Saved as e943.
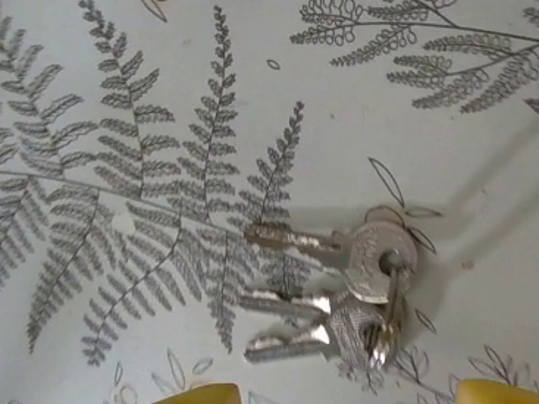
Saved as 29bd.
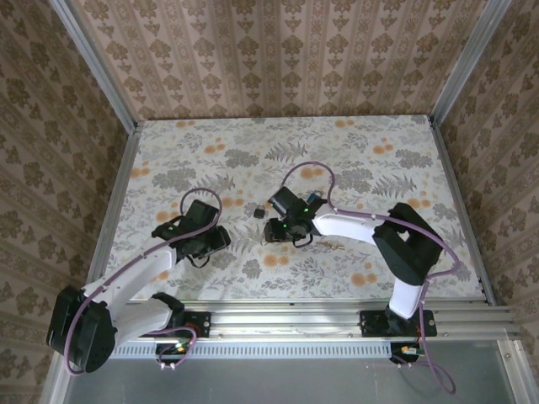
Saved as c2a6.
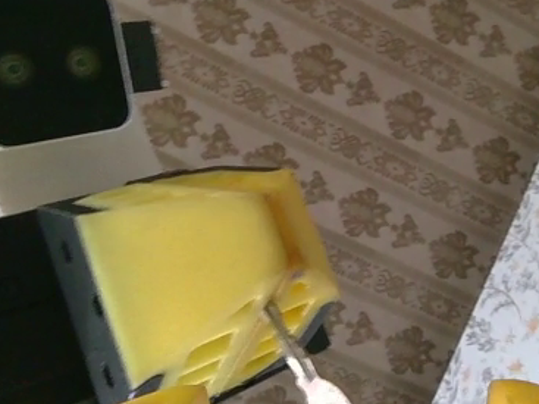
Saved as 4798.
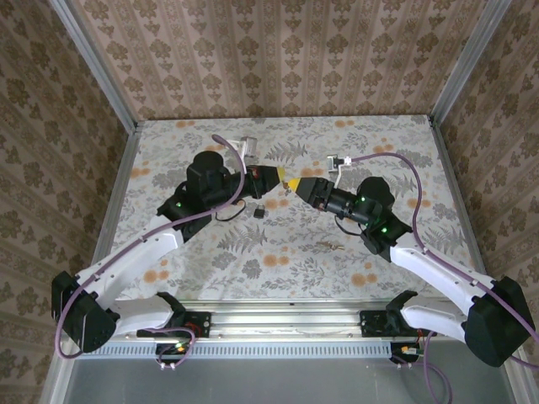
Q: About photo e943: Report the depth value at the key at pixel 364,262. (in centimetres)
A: About 11.9 cm
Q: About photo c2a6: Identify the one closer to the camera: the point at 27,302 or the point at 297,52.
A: The point at 27,302
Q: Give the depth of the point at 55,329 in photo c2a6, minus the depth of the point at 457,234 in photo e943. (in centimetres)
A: 4.8 cm
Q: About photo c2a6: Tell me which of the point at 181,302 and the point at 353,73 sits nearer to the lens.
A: The point at 181,302
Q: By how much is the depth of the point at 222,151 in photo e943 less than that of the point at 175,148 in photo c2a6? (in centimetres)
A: 59.3 cm
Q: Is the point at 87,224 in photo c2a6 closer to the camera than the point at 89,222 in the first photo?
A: Yes
